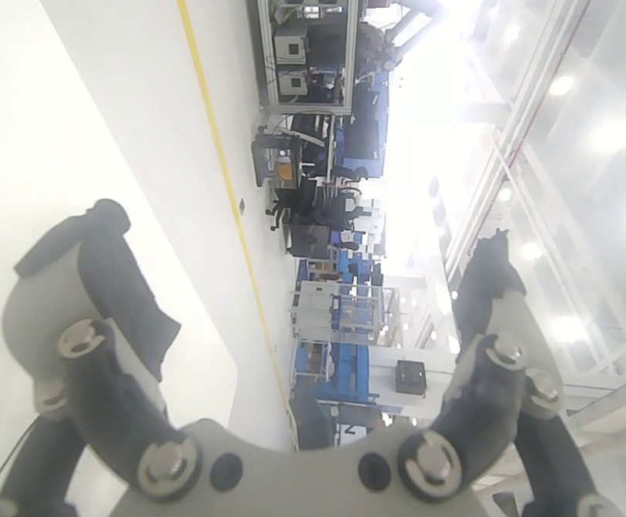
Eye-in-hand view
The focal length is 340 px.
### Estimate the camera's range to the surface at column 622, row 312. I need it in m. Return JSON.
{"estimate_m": 4.21}

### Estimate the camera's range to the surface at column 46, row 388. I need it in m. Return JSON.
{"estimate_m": 0.08}

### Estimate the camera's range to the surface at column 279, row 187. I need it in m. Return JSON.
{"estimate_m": 3.97}

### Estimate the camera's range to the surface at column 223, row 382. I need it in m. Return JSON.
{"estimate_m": 0.83}

